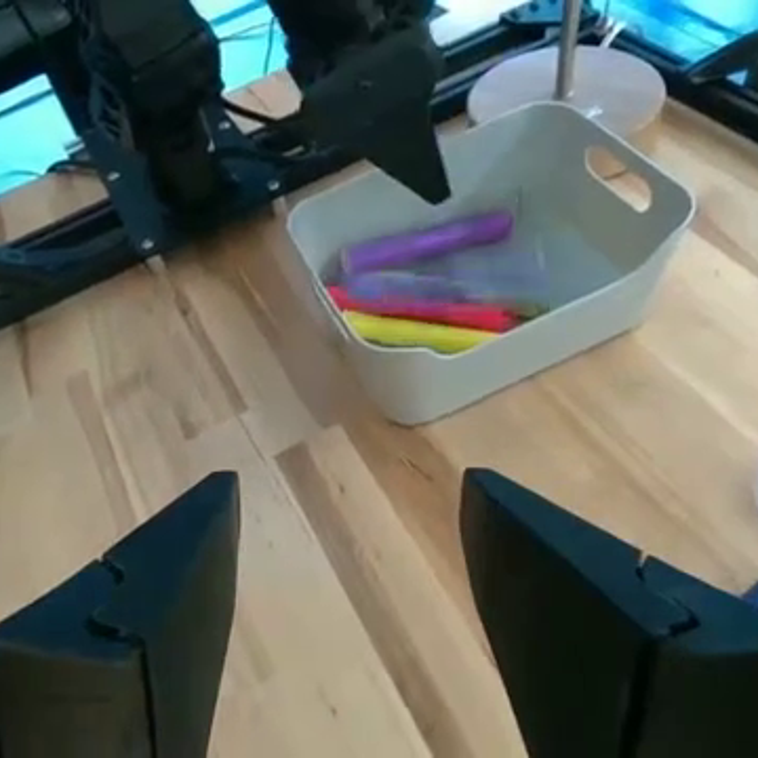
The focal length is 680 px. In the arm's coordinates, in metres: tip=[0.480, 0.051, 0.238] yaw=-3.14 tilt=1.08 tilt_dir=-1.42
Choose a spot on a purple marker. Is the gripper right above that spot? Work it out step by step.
Purple marker: pixel (479, 230)
Going straight down, the gripper lands: below the image
Offset right in the image ≈ 0.059 m
Offset up in the image ≈ 0.313 m
Image right, in the arm's axes = (cos(yaw), sin(yaw)) = (cos(-3.14), sin(-3.14)) = (-1.000, -0.002)
Image up, in the arm's axes = (-sin(yaw), cos(yaw)) = (0.002, -1.000)
Move = offset right × image right + offset up × image up = 0.059 × (-1.000, -0.002) + 0.313 × (0.002, -1.000) = (-0.058, -0.313) m
Target = tip + move = (0.480, 0.051) + (-0.058, -0.313) = (0.422, -0.262) m
Length of the move = √((-0.058)² + (-0.313)²) = 0.318 m
Lined up (within 0.02 m)? 0.318 ≥ 0.02, so no
